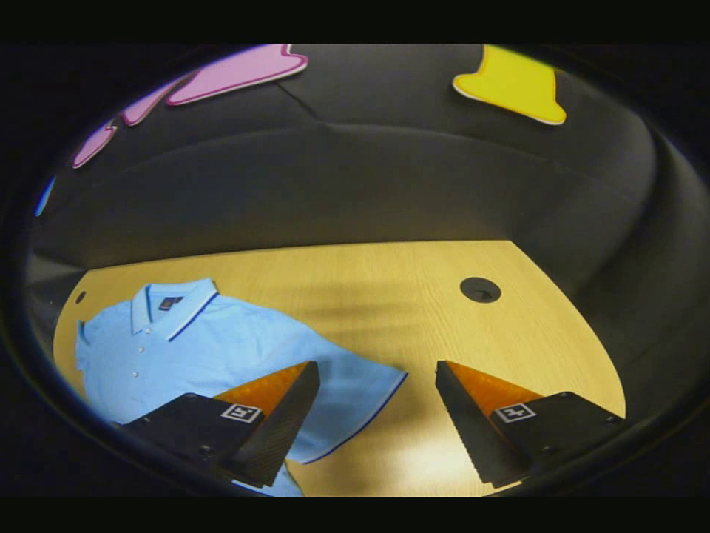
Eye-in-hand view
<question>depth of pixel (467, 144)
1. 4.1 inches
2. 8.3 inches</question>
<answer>2</answer>
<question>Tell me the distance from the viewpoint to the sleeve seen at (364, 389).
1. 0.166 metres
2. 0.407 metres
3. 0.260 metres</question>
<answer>1</answer>
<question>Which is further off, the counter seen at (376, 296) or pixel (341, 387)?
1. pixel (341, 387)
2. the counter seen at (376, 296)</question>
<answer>2</answer>
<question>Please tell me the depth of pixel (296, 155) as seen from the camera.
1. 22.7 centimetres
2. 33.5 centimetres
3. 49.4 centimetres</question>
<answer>1</answer>
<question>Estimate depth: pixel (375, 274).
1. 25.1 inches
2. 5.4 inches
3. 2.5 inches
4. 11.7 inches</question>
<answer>4</answer>
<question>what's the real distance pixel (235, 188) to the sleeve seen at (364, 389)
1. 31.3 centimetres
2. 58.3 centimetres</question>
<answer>1</answer>
